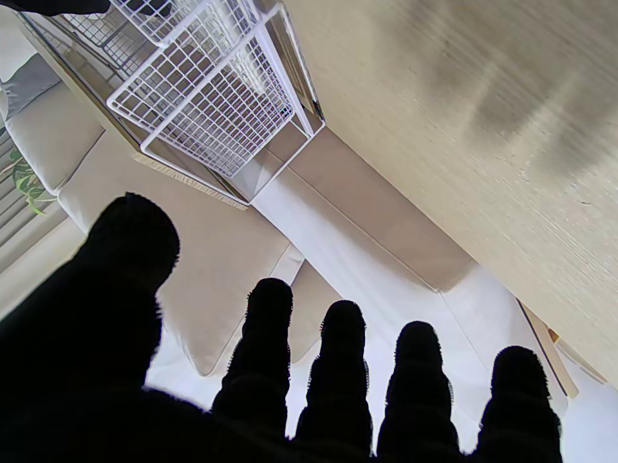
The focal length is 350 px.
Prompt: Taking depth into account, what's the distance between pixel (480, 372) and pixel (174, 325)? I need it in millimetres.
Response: 465

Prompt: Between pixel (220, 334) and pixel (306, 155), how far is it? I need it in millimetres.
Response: 306

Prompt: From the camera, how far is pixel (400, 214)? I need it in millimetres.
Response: 497

